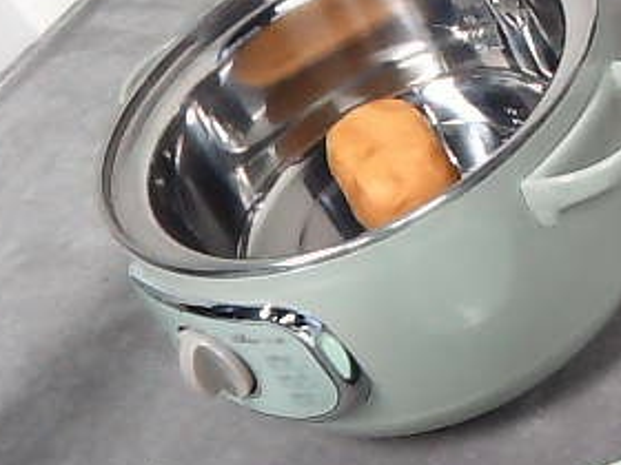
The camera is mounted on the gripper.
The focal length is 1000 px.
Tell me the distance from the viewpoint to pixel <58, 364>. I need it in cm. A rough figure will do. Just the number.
63
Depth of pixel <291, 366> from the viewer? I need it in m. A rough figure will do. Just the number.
0.41
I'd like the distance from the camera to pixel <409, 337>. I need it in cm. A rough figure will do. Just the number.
39
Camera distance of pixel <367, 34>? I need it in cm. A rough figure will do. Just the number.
54
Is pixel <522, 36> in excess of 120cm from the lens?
Nope.
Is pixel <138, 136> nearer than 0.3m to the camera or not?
Nope.
